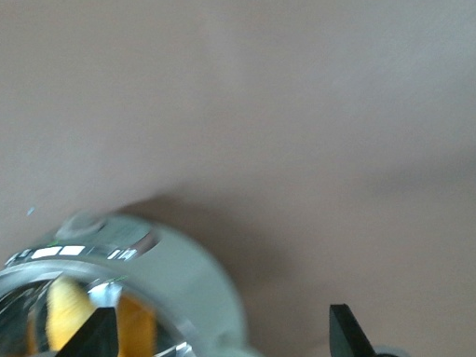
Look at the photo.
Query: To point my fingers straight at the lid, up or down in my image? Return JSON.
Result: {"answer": "down"}
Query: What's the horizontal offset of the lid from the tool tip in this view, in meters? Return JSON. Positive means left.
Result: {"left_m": 0.177}
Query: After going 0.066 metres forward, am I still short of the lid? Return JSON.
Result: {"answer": true}
